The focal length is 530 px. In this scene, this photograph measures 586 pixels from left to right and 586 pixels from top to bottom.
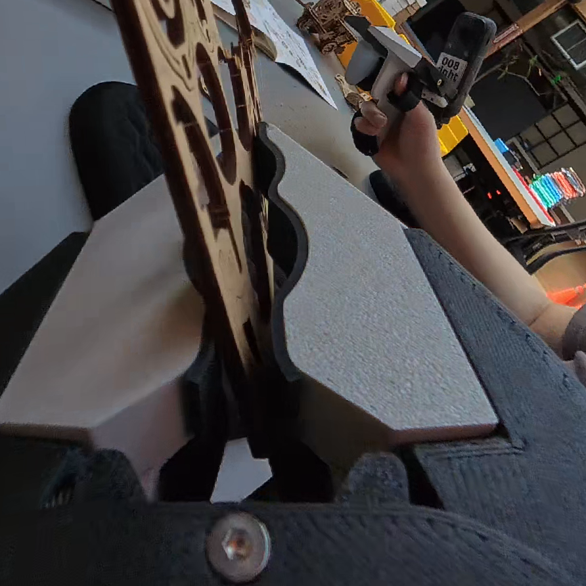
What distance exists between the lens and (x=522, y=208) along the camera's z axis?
6.333 ft

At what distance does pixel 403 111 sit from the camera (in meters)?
0.531

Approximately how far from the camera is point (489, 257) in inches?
23.69

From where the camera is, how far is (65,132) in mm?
227

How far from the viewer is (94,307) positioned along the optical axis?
81mm

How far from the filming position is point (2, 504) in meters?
0.061

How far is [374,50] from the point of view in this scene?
0.509 meters

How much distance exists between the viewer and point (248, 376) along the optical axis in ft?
0.290

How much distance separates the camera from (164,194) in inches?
4.02

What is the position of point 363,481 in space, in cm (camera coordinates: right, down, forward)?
(0.7, 1.9, 6.5)
